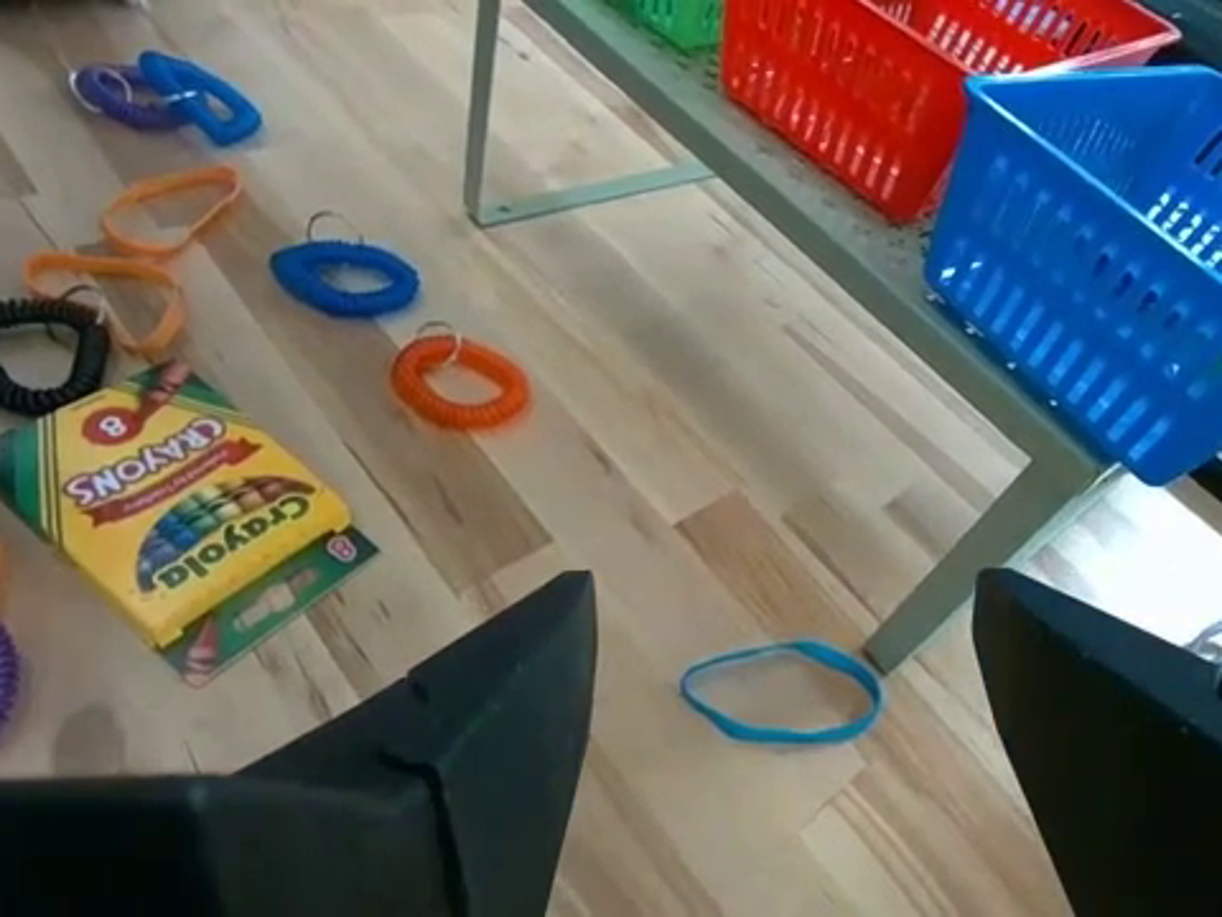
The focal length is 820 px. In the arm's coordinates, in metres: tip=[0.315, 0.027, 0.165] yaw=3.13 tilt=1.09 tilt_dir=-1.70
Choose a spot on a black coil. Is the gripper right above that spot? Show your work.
Black coil: pixel (8, 314)
Spot straight below the gripper: (618, 912)
Error right in the image ≈ -0.256 m
Error up in the image ≈ 0.185 m
Image right, in the arm's axes = (cos(yaw), sin(yaw)) = (cos(3.13), sin(3.13)) = (-1.000, 0.012)
Image up, in the arm's axes = (-sin(yaw), cos(yaw)) = (-0.012, -1.000)
Move = error right × image right + error up × image up = -0.256 × (-1.000, 0.012) + 0.185 × (-0.012, -1.000) = (0.254, -0.188) m
Goal = tip + move = (0.315, 0.027) + (0.254, -0.188) = (0.569, -0.161) m
Length of the move = √(0.254² + (-0.188)²) = 0.316 m
Lined up (within 0.02 m)? 0.316 ≥ 0.02, so no
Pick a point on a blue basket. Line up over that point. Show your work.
Blue basket: pixel (1185, 268)
Spot straight below the gripper: (618, 912)
Error right in the image ≈ 0.092 m
Error up in the image ≈ 0.093 m
Image right, in the arm's axes = (cos(yaw), sin(yaw)) = (cos(3.13), sin(3.13)) = (-1.000, 0.012)
Image up, in the arm's axes = (-sin(yaw), cos(yaw)) = (-0.012, -1.000)
Move = error right × image right + error up × image up = 0.092 × (-1.000, 0.012) + 0.093 × (-0.012, -1.000) = (-0.093, -0.092) m
Goal = tip + move = (0.315, 0.027) + (-0.093, -0.092) = (0.222, -0.065) m
Length of the move = √((-0.093)² + (-0.092)²) = 0.131 m
Lined up before moving (within 0.02 m)? 0.131 ≥ 0.02, so no
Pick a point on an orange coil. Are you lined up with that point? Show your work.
Orange coil: pixel (428, 355)
Spot straight below the gripper: (618, 912)
Error right in the image ≈ -0.104 m
Error up in the image ≈ 0.211 m
Image right, in the arm's axes = (cos(yaw), sin(yaw)) = (cos(3.13), sin(3.13)) = (-1.000, 0.012)
Image up, in the arm's axes = (-sin(yaw), cos(yaw)) = (-0.012, -1.000)
Move = error right × image right + error up × image up = -0.104 × (-1.000, 0.012) + 0.211 × (-0.012, -1.000) = (0.101, -0.212) m
Goal = tip + move = (0.315, 0.027) + (0.101, -0.212) = (0.416, -0.185) m
Length of the move = √(0.101² + (-0.212)²) = 0.235 m
Lined up (within 0.02 m)? 0.235 ≥ 0.02, so no
